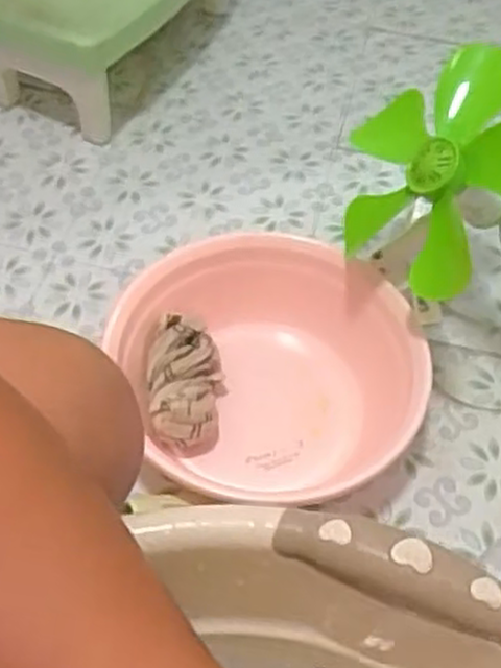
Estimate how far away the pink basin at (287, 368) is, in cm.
87.5
